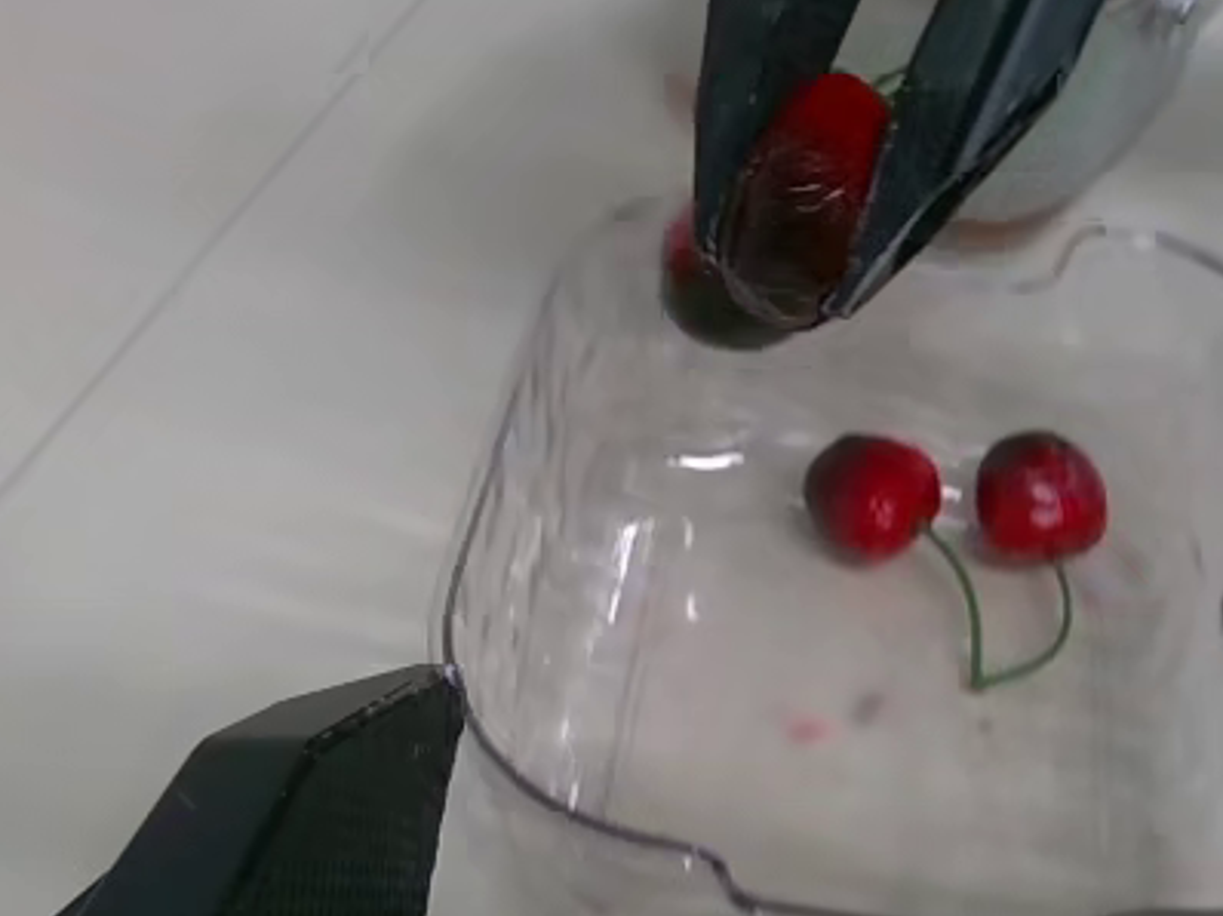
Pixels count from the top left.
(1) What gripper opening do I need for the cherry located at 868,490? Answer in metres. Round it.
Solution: 0.03 metres
